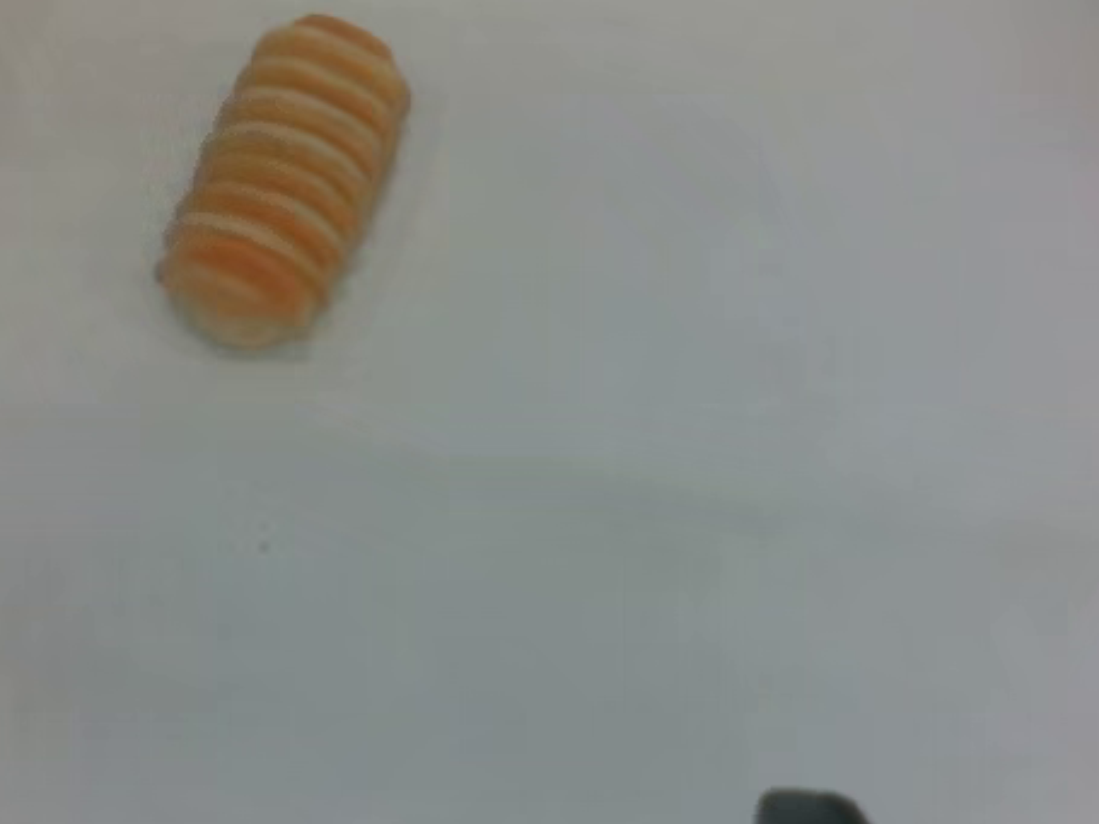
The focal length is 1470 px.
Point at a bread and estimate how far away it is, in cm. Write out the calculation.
Pixel: (288, 180)
Edge pixels: (201, 148), (370, 220)
Span in pixels = √((370 − 201)² + (220 − 148)²) = 184 px
True span ≈ 6.5 cm
Distance from the camera = focal length × true span ÷ span in pixels = 1470 × 6.5 ÷ 184 = 51.9 cm
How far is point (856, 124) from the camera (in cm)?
60.4
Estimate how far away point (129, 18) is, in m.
0.608
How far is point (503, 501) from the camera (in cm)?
50.1
